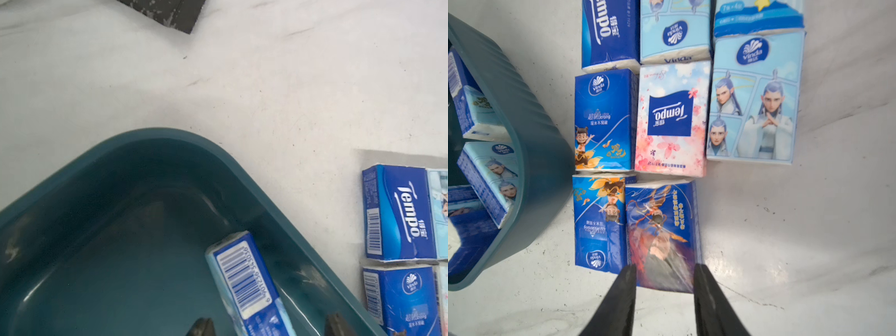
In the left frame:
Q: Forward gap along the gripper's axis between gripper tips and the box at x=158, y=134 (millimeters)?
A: 62 mm.
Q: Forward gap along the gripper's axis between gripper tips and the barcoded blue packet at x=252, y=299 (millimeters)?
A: 40 mm.
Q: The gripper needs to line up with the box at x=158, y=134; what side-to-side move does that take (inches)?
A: 2.0 in left.
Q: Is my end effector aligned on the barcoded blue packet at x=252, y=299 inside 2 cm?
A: No.
